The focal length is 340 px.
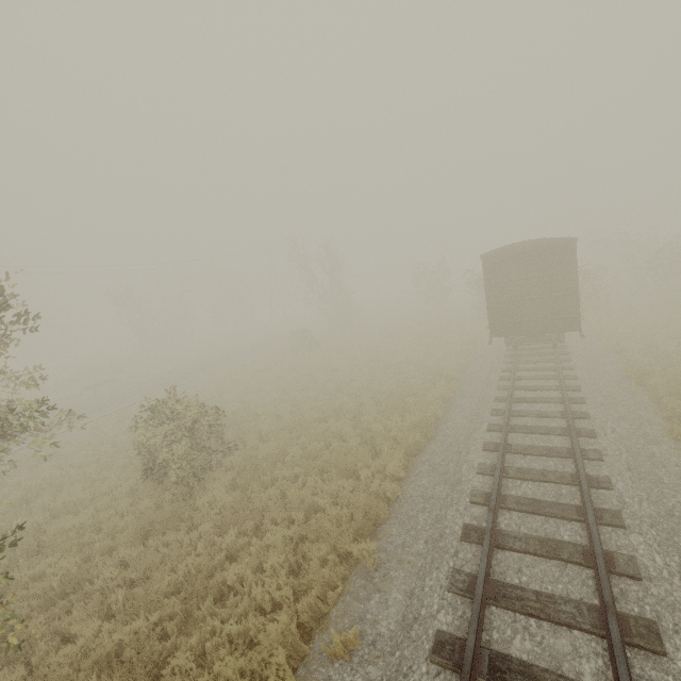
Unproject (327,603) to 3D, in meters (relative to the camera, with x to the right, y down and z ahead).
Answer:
(-0.24, 4.67, 6.04)

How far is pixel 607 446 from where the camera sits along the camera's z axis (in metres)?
7.96

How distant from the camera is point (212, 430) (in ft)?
35.1

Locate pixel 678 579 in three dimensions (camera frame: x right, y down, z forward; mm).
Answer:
(4810, 3401, 4848)

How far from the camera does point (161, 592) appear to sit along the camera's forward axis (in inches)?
256

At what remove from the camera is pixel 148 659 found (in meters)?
5.37

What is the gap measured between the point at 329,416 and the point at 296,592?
7462mm

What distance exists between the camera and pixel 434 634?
15.2 feet

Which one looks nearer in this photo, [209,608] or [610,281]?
[209,608]

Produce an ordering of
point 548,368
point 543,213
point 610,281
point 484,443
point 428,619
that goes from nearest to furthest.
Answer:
1. point 428,619
2. point 484,443
3. point 548,368
4. point 610,281
5. point 543,213

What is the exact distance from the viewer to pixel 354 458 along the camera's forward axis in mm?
10234

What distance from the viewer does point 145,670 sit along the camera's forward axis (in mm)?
5062

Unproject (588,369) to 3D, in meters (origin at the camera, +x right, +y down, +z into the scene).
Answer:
(9.34, 1.10, 12.80)

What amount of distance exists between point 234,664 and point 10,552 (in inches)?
309

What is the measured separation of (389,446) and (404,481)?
2228 millimetres

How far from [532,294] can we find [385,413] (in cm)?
792

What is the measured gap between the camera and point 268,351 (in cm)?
3188

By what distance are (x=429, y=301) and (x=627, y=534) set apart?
1300 inches

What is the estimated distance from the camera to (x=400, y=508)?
7.53 metres

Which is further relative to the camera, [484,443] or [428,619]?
[484,443]

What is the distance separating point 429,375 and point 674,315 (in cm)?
1378

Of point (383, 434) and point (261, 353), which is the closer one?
point (383, 434)

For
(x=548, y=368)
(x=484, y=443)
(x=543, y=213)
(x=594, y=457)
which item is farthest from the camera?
(x=543, y=213)
